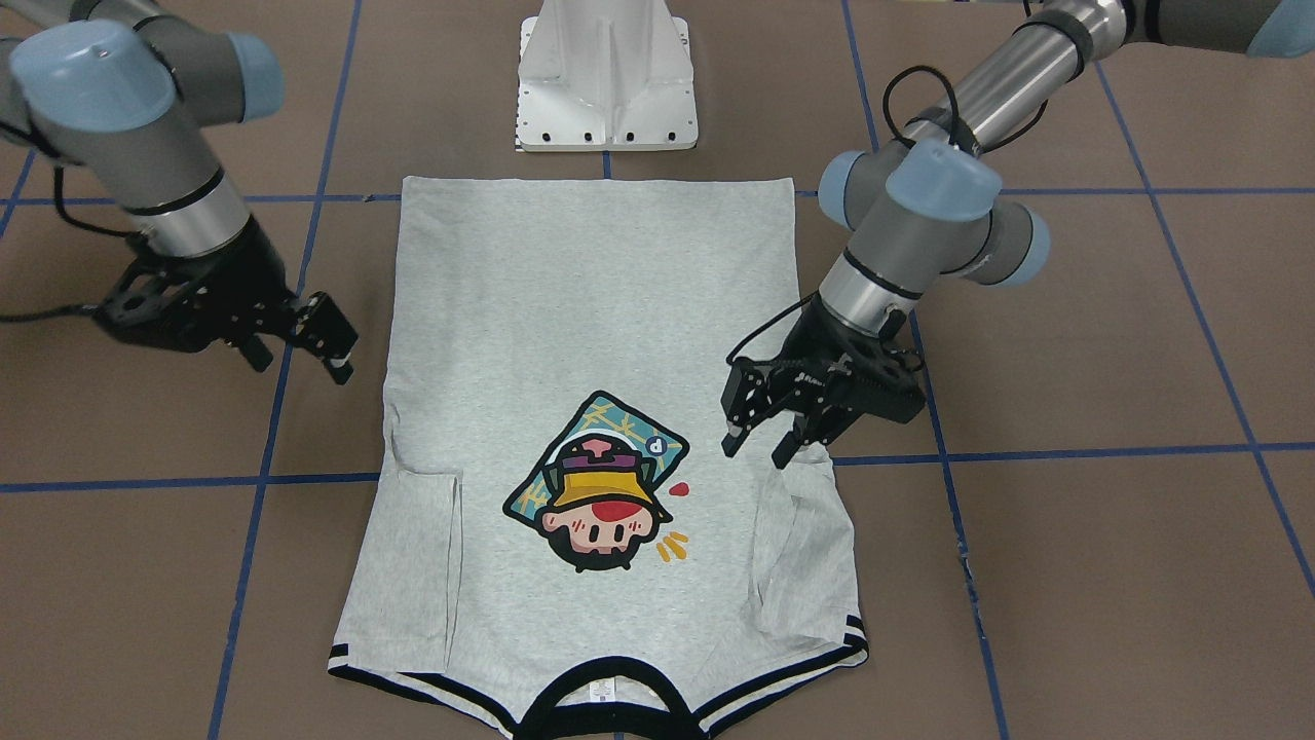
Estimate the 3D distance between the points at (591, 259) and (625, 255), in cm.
4.6
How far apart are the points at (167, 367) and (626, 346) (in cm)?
55.5
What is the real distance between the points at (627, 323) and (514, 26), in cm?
56.4
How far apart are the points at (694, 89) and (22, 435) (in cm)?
96.8
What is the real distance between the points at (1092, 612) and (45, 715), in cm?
109.4
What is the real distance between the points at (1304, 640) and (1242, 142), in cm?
75.7
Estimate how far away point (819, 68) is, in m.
1.12
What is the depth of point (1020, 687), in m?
0.75
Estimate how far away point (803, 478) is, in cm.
81.4
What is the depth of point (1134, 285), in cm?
97.9
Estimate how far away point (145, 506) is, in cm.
79.4
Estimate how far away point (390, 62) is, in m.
1.08
